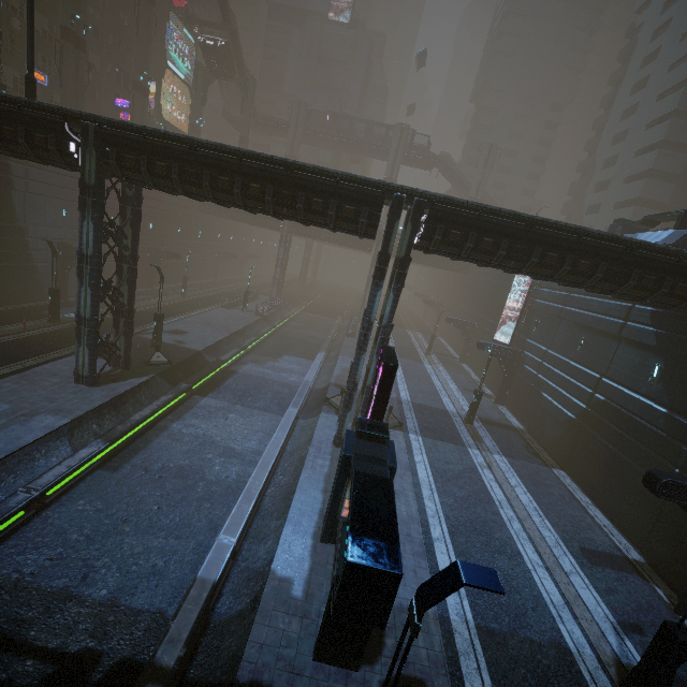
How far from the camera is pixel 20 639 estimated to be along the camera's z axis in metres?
8.16

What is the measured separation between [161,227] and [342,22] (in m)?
54.1

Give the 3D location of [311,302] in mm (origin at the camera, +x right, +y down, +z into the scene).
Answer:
(-5969, -7790, 64750)

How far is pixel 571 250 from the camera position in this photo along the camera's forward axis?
544 inches

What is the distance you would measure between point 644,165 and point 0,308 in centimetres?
6347

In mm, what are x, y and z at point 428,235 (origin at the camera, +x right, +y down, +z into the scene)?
(3626, -4583, 14594)

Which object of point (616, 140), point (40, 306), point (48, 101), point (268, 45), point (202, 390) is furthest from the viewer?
point (268, 45)

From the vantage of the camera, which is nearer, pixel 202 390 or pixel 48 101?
pixel 202 390

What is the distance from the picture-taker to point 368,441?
11422 mm

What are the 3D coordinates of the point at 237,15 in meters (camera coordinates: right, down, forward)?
(-22.60, -70.11, 73.44)

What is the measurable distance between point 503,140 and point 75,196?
70.0 metres

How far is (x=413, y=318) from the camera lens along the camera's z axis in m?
68.4

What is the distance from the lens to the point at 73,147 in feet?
47.6

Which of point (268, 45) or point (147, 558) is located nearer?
point (147, 558)

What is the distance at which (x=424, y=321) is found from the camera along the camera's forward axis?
221 ft

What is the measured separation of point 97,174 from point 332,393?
17.0 meters

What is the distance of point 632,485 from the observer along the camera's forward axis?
618 inches

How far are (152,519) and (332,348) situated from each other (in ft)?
88.4

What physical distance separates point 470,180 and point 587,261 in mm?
49902

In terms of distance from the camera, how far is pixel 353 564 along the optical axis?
6500 mm

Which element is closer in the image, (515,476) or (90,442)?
(90,442)

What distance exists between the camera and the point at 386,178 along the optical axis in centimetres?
5534

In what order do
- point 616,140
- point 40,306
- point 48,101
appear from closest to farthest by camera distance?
point 40,306, point 48,101, point 616,140
